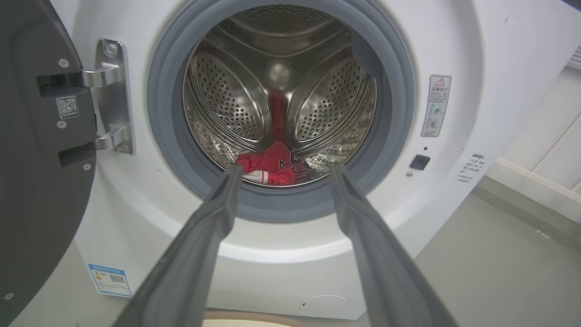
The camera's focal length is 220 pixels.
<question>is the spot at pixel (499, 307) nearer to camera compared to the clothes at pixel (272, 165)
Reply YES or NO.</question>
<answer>NO</answer>
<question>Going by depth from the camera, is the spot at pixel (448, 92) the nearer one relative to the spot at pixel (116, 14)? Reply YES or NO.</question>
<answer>NO</answer>
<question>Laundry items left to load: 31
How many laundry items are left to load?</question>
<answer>There are 31 laundry items left to load.</answer>
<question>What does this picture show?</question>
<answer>Two gripper fingers point toward an open white front-loading washing machine with a red piece of fabric in its metal drum.</answer>
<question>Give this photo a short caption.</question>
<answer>Red fabric in an open washing machine</answer>
